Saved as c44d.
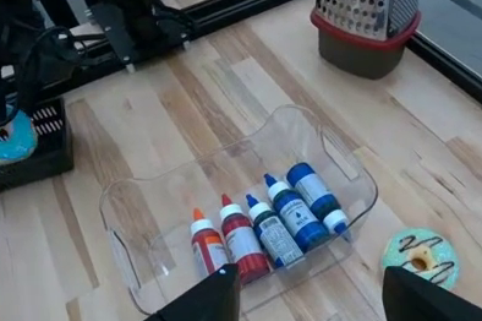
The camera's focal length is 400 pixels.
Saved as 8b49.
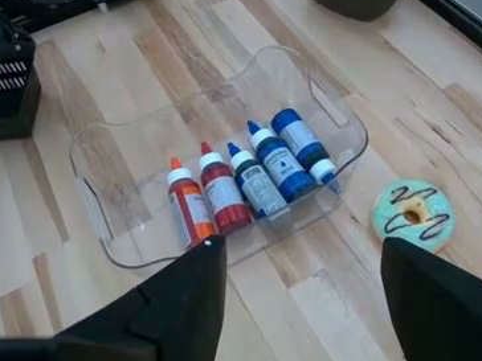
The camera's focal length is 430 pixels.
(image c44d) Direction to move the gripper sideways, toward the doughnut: right.
